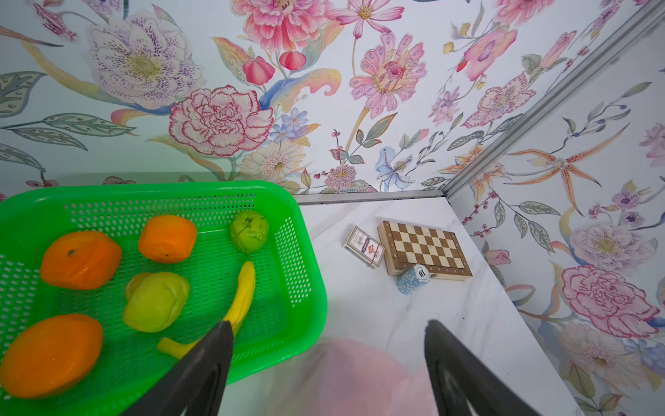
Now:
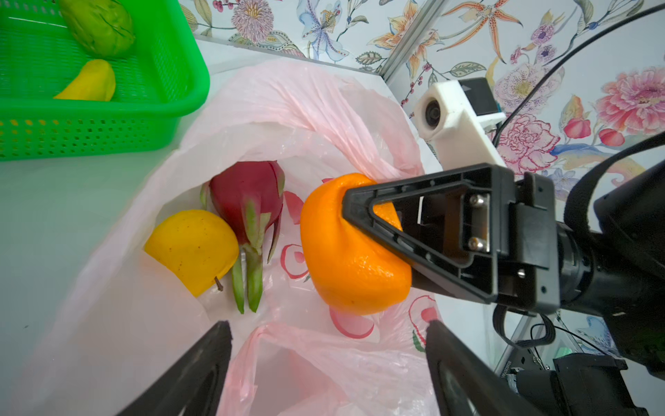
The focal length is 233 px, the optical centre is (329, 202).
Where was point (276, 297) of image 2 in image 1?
out of view
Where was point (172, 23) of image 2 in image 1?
[299, 241]
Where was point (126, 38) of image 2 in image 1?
[264, 240]
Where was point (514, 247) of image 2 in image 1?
moved
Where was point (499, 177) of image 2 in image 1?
moved
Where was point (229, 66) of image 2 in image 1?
[323, 227]
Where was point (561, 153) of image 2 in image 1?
[662, 327]
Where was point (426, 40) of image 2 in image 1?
[492, 171]
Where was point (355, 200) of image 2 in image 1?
moved
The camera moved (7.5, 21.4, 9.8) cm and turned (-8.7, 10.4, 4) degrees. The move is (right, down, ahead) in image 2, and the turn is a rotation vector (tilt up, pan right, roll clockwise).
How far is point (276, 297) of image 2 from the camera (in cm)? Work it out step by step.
In image 1: out of view, so can't triangulate
Depth ≈ 27.4 cm
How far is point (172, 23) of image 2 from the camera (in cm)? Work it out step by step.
In image 1: (299, 241)
Lens distortion: small, but non-square pixels can throw off triangulation
Depth ≈ 28.7 cm
